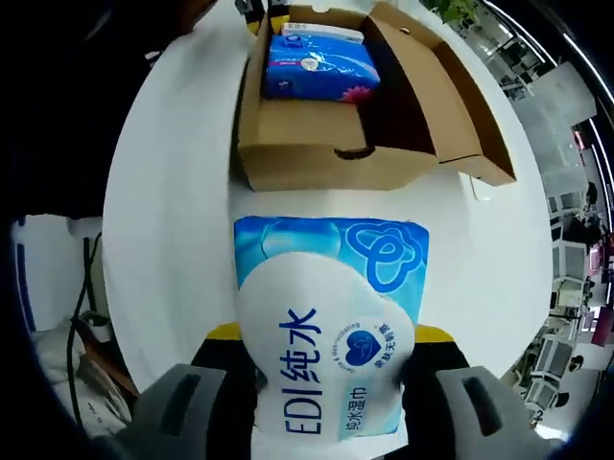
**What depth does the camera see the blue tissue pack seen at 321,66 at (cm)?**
16.8cm

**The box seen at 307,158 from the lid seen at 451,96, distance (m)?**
0.248m

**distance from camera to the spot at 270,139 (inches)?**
8.2in

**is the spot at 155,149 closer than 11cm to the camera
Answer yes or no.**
No

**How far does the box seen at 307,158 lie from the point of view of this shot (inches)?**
5.5in

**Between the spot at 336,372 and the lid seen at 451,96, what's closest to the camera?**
The spot at 336,372

